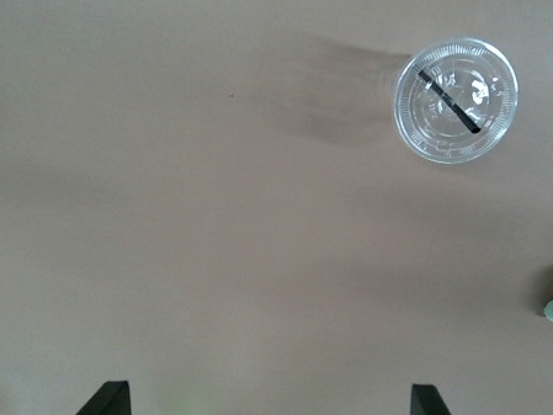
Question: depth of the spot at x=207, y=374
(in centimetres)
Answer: 64

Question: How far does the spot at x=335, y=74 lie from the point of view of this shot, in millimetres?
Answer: 504

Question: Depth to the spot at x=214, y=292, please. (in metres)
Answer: 0.60

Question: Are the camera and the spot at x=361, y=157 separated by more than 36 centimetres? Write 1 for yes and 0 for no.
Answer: 1

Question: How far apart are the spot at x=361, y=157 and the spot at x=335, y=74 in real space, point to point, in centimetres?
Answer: 9

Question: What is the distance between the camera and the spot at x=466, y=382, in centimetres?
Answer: 63

